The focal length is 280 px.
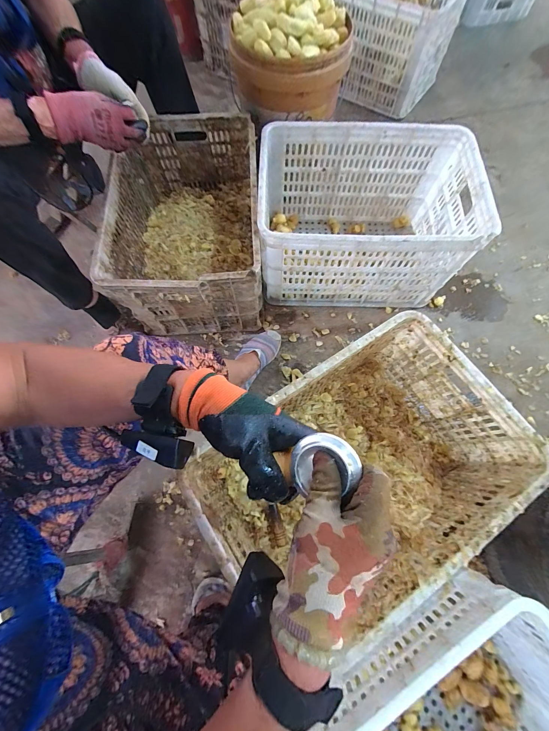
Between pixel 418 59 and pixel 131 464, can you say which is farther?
pixel 418 59

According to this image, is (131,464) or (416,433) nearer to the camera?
(131,464)

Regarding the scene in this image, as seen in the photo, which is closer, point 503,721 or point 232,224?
point 503,721

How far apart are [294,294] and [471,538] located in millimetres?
654

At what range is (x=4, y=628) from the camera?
220mm

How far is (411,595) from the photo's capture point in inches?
15.23

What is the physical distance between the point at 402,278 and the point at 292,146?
1.489 ft

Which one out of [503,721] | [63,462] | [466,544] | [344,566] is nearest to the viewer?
[344,566]

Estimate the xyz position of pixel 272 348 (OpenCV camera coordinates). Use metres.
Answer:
(-0.005, -0.047, 0.777)

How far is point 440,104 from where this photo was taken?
1.16 m

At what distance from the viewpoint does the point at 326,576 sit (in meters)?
0.19

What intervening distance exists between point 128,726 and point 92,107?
831mm

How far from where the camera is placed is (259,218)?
0.60 meters

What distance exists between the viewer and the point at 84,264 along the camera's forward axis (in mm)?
888

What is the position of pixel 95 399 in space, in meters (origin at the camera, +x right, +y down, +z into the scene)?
(-0.171, 0.033, 0.266)

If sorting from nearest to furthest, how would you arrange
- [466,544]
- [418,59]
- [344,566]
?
[344,566], [466,544], [418,59]

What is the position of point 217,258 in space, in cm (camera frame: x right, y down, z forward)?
(-16.7, -31.4, 82.6)

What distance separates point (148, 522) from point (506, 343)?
3.542 feet

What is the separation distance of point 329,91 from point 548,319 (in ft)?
2.91

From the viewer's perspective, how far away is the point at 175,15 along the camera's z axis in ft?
3.63

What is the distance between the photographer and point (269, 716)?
0.17 m

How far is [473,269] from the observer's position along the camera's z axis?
891 millimetres

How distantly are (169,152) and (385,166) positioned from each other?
1.993 ft
